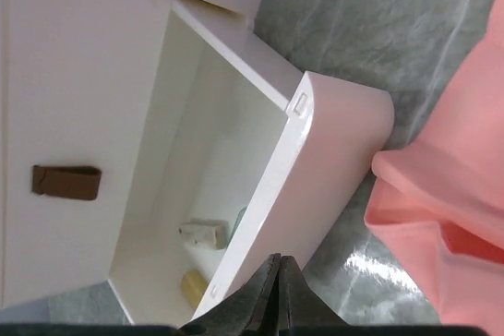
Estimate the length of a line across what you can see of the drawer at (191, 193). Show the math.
Actual span: about 17.9 cm
Endpoints: (42, 117), (310, 255)
Span in the image = sqrt((310 - 42)^2 + (255 - 117)^2) = 301 px
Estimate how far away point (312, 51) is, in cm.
23.9
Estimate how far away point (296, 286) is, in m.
0.11
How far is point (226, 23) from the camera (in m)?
0.23
